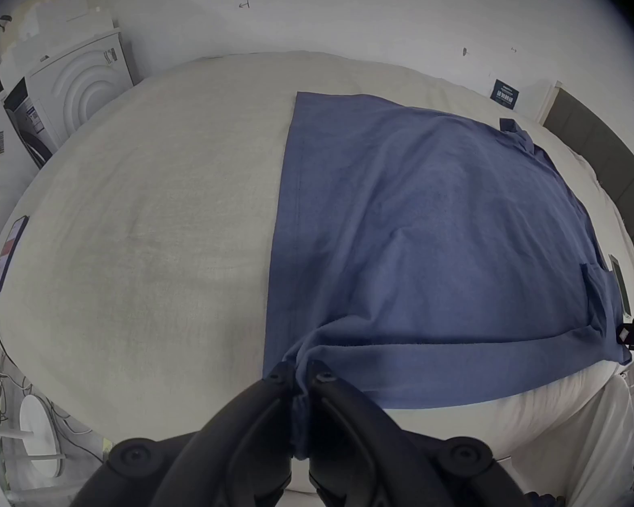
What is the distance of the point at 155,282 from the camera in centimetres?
15.6

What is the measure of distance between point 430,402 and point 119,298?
261 mm

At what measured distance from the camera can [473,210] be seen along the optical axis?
216mm

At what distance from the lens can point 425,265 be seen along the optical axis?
17.8cm

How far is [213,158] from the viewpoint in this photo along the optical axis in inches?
9.51

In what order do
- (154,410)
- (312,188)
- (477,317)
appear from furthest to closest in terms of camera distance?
(312,188)
(477,317)
(154,410)

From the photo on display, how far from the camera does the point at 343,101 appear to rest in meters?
0.339

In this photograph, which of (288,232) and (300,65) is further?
(300,65)

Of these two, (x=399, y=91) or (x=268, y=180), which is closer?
(x=268, y=180)

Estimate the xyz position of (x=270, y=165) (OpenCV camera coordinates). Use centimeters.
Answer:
(-4.9, -9.6, 23.5)

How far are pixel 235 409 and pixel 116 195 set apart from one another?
11.62 inches

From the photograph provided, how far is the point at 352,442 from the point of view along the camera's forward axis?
5.5 centimetres

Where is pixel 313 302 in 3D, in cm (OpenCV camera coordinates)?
(-0.2, 3.4, 15.5)

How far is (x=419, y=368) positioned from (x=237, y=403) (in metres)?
0.124

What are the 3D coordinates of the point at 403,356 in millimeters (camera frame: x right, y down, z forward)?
(60, 69, 139)

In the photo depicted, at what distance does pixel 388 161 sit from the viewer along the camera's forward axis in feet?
0.787

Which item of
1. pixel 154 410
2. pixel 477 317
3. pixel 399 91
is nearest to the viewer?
pixel 154 410

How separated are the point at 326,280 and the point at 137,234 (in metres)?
0.187

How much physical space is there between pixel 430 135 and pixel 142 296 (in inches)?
15.73

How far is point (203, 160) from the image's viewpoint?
24.0 centimetres

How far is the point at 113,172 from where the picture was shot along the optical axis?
23.6 cm

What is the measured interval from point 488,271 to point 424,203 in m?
0.091

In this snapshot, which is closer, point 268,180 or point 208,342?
point 208,342
